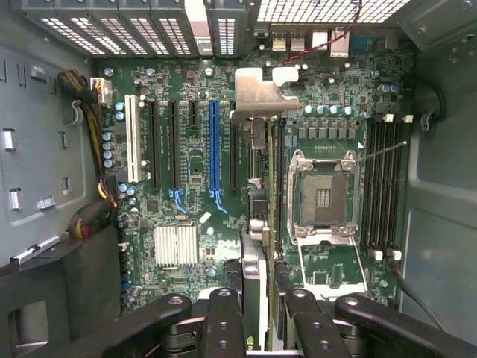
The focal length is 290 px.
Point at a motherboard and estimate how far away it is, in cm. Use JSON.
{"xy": [189, 167], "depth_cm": 30.6}
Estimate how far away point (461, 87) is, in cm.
24.4
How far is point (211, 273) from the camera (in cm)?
31.7
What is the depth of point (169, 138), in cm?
29.8
